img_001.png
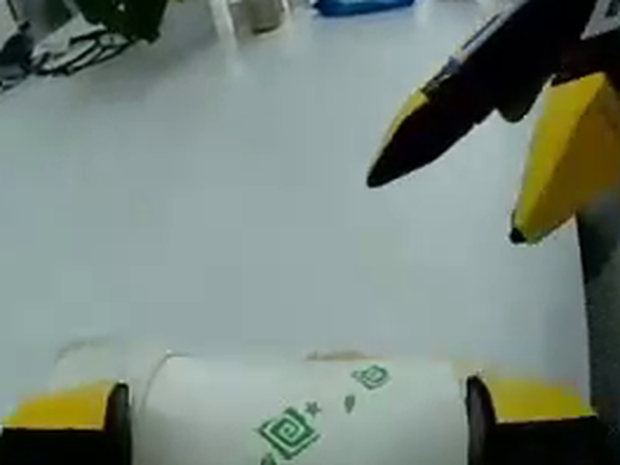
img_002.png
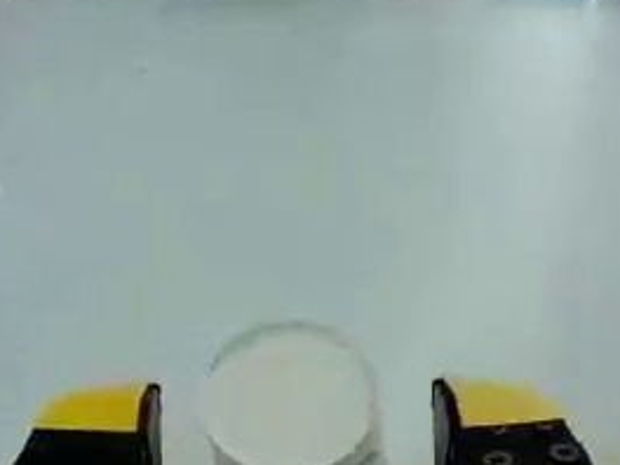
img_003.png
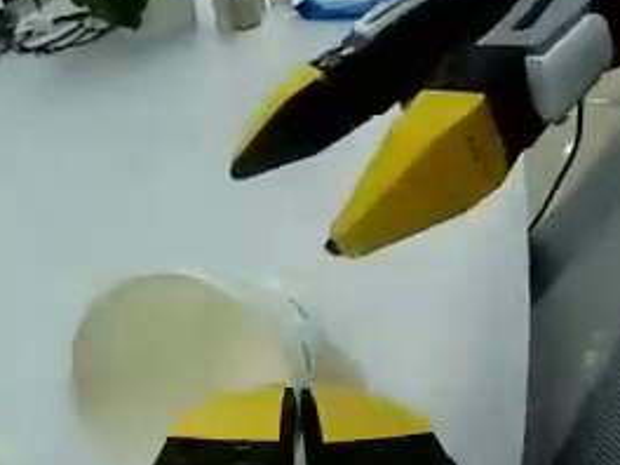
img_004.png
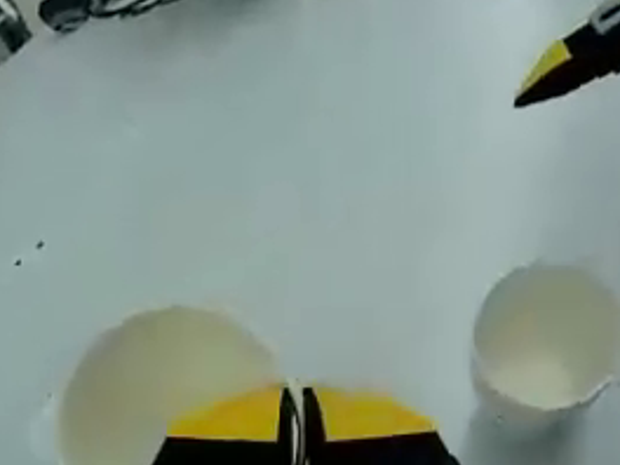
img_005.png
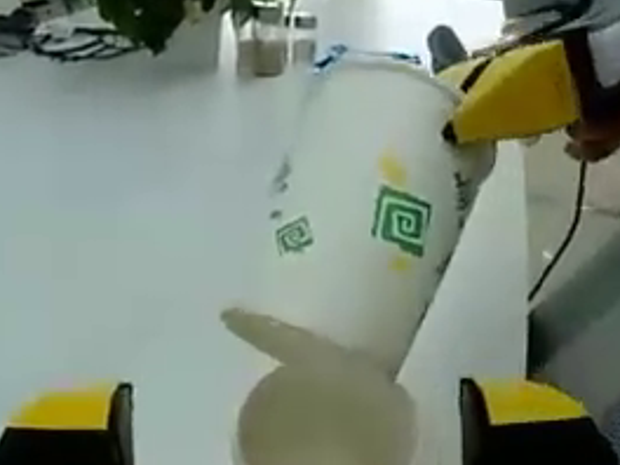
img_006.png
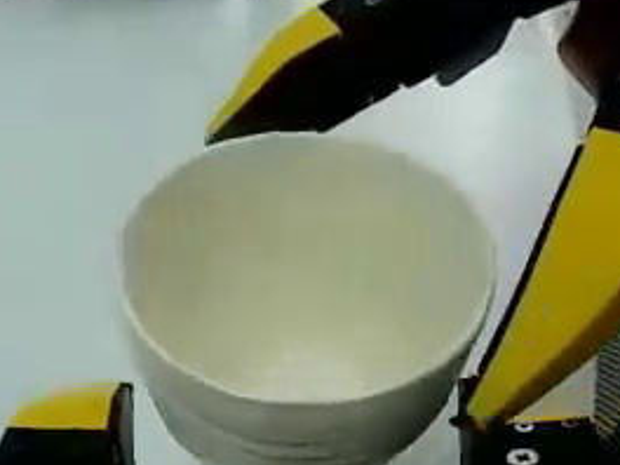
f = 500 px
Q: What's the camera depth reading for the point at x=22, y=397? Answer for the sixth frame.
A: 181 millimeters
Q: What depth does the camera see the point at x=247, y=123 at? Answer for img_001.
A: 569 millimeters
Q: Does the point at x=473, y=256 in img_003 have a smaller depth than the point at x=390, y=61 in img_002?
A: Yes
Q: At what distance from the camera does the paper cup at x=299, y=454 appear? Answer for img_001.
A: 107 millimeters
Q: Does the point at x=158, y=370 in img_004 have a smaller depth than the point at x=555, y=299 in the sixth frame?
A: No
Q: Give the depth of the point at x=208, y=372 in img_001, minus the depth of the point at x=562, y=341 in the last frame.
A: 57 millimeters
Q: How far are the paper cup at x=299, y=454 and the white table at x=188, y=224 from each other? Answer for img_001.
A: 377 millimeters
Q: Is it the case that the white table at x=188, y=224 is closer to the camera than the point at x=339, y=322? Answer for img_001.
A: No
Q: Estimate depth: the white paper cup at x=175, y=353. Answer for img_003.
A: 131 millimeters
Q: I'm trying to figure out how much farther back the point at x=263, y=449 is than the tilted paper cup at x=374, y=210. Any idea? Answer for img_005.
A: 56 millimeters
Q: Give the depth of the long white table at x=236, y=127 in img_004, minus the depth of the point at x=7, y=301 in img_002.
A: 261 millimeters
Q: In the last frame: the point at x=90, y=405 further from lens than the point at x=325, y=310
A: No
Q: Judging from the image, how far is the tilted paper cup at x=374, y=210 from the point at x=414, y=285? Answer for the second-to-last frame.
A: 23 millimeters
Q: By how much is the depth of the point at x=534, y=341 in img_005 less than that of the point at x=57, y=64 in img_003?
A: 432 millimeters
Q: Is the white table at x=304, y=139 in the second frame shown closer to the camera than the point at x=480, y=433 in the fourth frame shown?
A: No
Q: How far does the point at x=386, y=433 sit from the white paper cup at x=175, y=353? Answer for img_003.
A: 65 millimeters
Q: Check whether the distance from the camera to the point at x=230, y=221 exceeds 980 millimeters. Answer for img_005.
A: No
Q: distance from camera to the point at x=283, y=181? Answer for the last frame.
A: 116 millimeters
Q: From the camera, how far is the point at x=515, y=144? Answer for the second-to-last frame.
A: 642 millimeters
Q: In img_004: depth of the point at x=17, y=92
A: 805 millimeters
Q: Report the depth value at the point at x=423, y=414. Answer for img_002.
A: 219 millimeters
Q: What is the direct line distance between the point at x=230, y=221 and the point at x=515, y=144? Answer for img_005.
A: 413 millimeters
